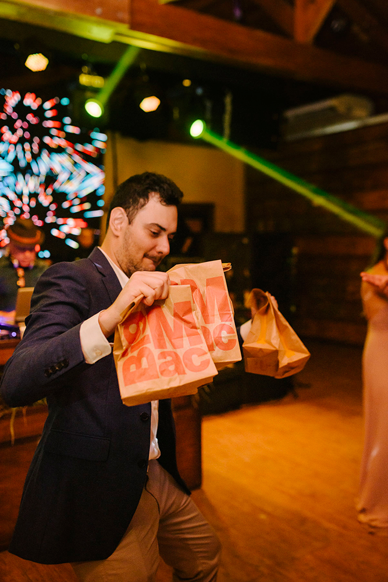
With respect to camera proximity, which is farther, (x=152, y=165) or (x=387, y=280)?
(x=152, y=165)

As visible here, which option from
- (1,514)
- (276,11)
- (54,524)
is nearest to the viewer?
(54,524)

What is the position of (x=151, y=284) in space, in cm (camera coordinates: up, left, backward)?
(1, 9, -101)

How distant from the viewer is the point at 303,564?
2195 mm

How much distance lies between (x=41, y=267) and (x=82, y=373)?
391cm

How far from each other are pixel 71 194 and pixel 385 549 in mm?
5713

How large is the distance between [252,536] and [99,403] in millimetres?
1646

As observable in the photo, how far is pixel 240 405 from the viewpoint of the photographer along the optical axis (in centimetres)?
452

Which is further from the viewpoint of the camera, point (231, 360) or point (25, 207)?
point (25, 207)

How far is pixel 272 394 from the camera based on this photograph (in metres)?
4.75

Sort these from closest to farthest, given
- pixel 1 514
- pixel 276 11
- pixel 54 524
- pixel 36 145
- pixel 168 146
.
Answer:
pixel 54 524 < pixel 1 514 < pixel 276 11 < pixel 36 145 < pixel 168 146

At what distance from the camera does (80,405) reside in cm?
119

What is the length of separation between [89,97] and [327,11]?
102 inches

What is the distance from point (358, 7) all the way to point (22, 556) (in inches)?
237

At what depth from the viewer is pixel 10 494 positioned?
2.23m

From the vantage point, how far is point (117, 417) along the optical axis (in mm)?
1209

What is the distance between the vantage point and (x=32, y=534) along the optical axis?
1.16 meters

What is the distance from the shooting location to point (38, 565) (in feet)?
7.11

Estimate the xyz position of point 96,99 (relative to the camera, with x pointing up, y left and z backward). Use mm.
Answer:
(2143, 1093, -5234)

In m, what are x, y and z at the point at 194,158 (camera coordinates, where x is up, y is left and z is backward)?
(2.18, -0.01, -7.67)

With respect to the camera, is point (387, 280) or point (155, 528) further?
point (387, 280)

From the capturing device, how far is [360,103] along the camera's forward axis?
684 centimetres

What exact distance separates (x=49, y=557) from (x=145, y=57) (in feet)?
15.1
